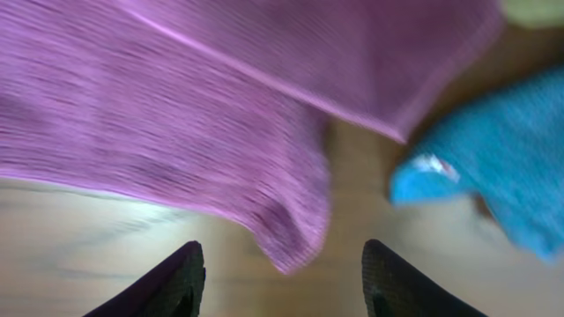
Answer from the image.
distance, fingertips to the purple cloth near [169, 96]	102 mm
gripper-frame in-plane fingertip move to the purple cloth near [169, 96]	left by 57 mm, up by 39 mm
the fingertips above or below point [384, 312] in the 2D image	above
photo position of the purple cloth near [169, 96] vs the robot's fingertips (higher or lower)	higher
